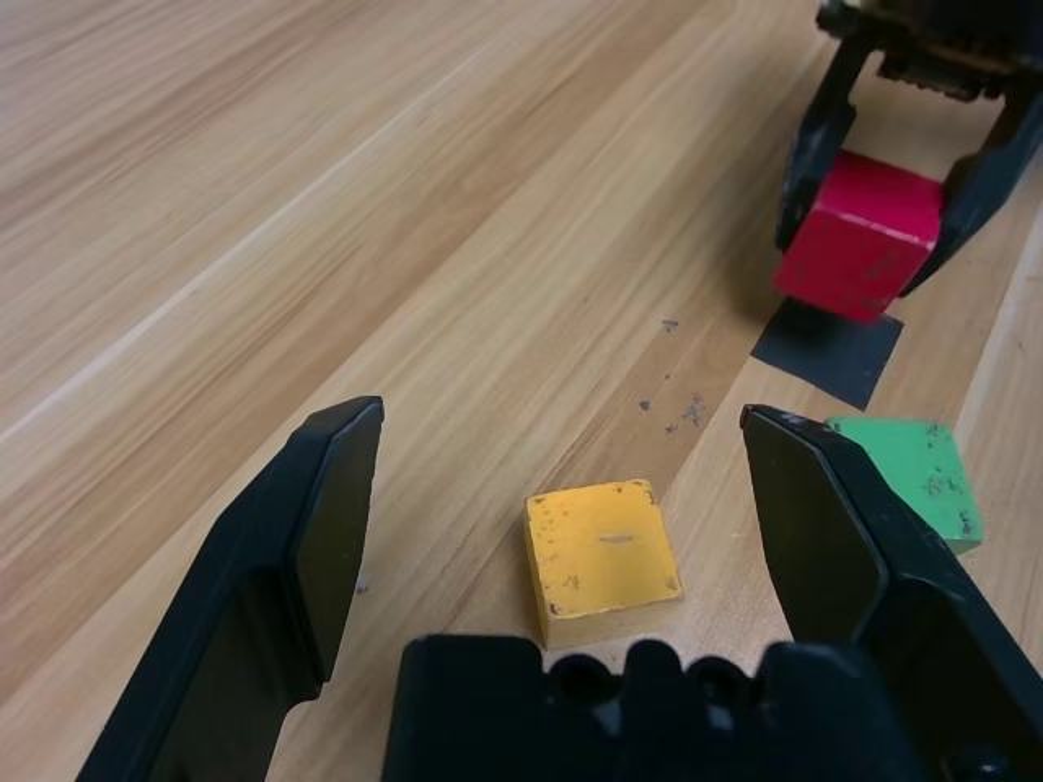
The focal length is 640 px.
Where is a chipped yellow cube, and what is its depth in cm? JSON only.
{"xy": [603, 553], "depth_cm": 18.2}
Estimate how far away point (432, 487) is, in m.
0.232
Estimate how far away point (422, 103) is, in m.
0.350
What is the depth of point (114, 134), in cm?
33.8
